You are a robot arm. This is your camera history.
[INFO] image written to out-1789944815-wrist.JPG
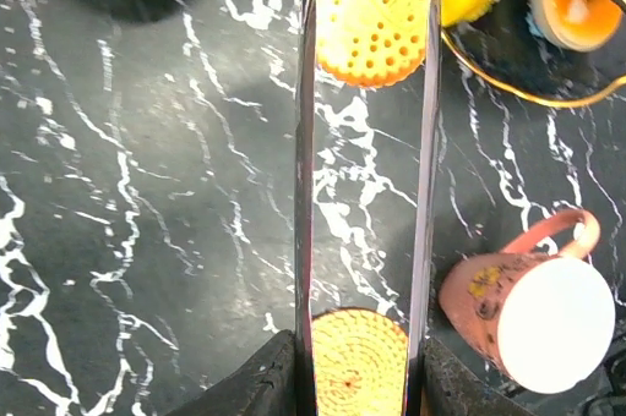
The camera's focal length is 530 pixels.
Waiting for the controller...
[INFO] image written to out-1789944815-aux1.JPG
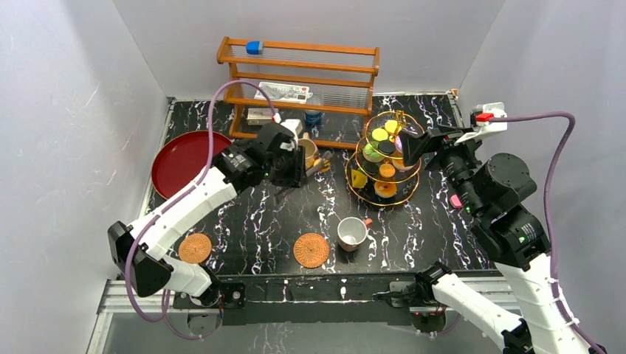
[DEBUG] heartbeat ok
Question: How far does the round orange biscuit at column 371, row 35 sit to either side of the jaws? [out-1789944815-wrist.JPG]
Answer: Right: 0.4 centimeters.

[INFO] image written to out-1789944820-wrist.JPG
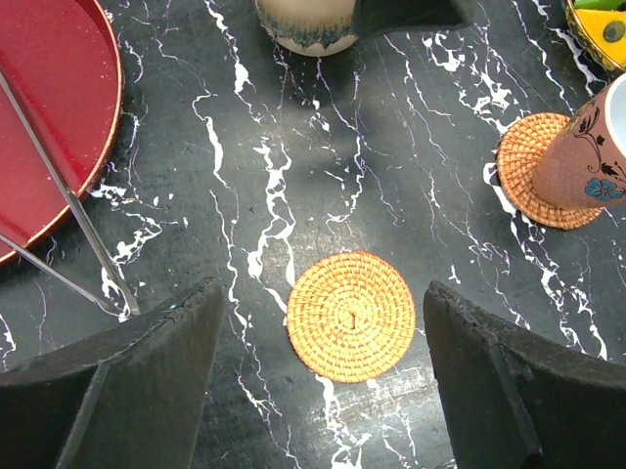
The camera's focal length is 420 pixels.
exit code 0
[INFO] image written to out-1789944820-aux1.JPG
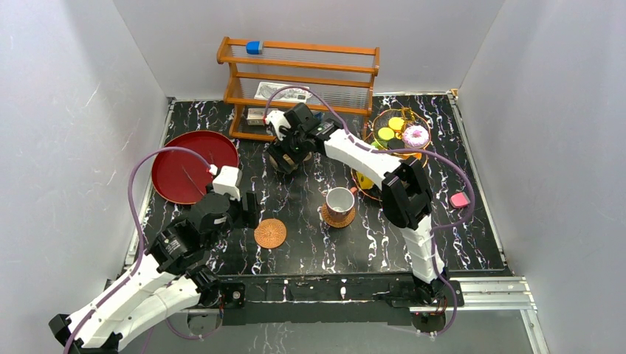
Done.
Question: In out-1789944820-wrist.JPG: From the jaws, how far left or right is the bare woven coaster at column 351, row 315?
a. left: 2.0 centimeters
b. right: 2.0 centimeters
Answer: b

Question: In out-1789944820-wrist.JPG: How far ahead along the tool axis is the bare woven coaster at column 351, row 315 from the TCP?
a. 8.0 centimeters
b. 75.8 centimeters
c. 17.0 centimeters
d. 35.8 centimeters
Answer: a

